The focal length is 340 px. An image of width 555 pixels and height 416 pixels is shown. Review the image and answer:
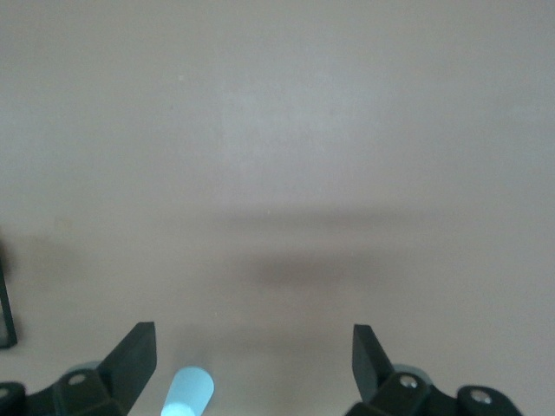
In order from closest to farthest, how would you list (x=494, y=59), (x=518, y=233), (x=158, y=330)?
1. (x=494, y=59)
2. (x=518, y=233)
3. (x=158, y=330)

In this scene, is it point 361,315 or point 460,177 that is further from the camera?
point 361,315

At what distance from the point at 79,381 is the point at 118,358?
15 millimetres

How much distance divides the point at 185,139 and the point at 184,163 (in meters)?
0.04

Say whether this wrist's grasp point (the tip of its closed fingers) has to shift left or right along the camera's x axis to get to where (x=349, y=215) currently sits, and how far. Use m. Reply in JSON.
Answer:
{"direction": "right", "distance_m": 0.125}

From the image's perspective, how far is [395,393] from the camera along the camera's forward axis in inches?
3.92

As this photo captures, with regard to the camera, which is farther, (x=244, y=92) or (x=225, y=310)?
(x=225, y=310)

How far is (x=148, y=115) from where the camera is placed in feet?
1.76

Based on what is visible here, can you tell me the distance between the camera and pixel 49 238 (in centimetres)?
57.4

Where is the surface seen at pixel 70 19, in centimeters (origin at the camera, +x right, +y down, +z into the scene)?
(-32.6, -29.6, 51.8)

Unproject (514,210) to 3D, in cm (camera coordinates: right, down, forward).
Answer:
(37.6, 0.1, 53.2)

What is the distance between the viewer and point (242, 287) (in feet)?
1.88

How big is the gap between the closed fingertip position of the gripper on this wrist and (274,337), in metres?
0.45

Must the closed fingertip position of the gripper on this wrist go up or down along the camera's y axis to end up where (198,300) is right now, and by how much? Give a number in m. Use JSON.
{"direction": "down", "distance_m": 0.098}

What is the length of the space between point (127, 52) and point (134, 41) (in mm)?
21

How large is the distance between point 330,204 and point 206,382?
38.1 centimetres

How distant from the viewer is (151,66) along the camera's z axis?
0.52 metres

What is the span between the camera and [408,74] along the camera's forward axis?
510 millimetres

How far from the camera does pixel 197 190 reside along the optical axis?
551mm

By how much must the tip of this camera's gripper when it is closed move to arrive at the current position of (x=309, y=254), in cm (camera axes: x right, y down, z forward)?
(6.0, 1.5, 39.4)

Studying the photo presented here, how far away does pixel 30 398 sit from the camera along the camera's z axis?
0.334 ft

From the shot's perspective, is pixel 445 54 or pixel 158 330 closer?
pixel 445 54

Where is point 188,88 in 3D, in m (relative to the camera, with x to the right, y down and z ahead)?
(-0.144, -0.190, 0.527)

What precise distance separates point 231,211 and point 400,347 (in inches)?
14.66

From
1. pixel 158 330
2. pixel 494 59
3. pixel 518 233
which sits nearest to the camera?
pixel 494 59

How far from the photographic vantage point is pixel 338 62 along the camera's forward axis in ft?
1.68

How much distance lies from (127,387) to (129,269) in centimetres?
49.8
